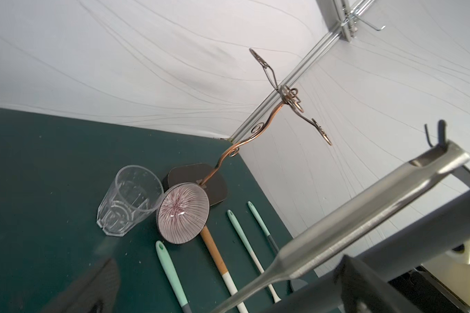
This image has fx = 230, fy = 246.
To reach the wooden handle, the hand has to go left.
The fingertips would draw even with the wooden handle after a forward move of 11.7 inches.
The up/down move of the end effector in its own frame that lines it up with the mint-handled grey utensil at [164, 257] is 10.8 inches down.
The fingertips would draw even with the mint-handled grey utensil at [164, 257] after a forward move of 8.4 inches.
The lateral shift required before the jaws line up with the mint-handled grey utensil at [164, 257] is 4.4 inches to the left.
